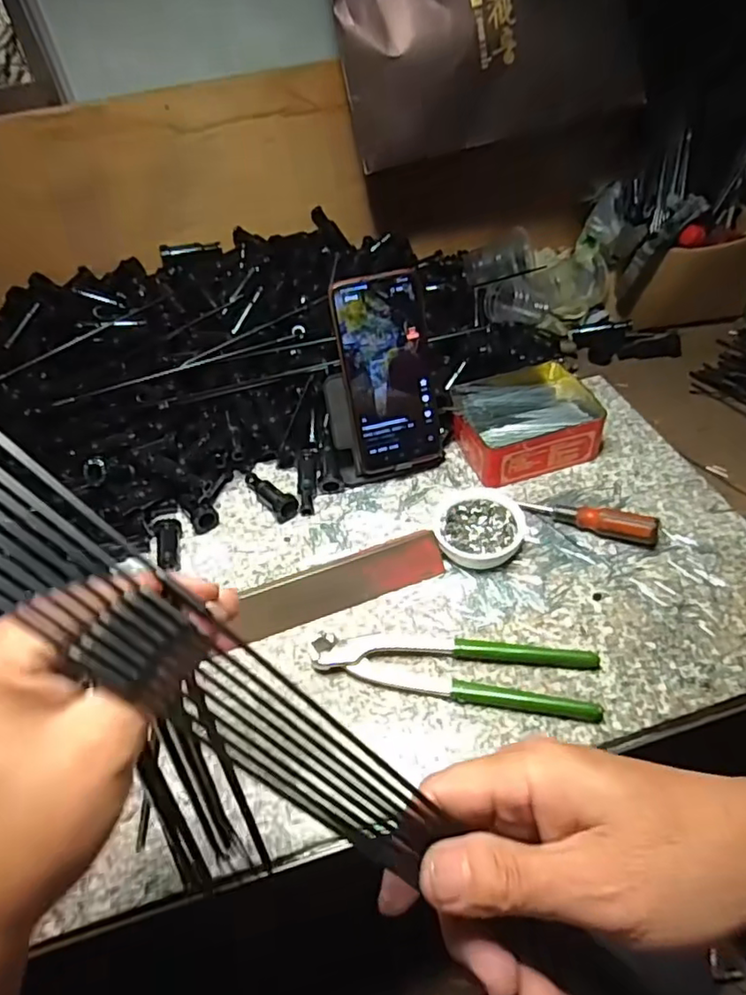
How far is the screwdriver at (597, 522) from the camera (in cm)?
49.6
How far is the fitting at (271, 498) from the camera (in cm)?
55.4
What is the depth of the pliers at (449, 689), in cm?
42.2
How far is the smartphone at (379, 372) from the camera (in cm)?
52.5
